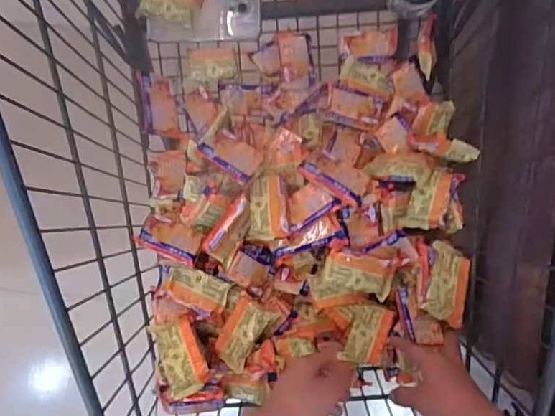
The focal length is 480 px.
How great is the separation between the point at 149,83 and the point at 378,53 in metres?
0.29

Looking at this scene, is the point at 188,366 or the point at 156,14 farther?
the point at 156,14

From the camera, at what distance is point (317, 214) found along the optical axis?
537 mm

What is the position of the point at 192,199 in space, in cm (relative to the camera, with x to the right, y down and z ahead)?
(-9.5, -1.0, 53.7)

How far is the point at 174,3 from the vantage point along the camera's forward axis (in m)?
0.59

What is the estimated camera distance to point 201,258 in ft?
1.87

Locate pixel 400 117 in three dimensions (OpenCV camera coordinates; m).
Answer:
(0.148, -0.108, 0.583)

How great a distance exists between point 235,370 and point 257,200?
190 millimetres

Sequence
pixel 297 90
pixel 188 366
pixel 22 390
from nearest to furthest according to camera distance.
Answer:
pixel 188 366, pixel 297 90, pixel 22 390

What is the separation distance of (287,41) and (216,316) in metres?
0.34

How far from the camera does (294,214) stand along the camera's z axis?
21.22 inches

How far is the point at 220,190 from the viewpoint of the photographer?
543 millimetres

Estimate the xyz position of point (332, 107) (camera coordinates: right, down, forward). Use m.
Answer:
(0.065, -0.121, 0.581)

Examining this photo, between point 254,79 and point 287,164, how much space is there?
16.1 cm

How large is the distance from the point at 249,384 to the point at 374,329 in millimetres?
156

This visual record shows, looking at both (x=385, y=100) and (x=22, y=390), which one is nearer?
(x=385, y=100)

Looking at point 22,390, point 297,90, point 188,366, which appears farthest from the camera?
point 22,390

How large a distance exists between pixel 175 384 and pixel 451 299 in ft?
0.99

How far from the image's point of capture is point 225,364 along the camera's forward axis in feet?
1.77

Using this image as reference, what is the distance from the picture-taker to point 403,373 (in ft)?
1.82

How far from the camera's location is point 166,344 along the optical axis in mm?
515

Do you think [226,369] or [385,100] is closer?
[226,369]

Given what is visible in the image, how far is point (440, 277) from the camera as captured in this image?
0.52 m
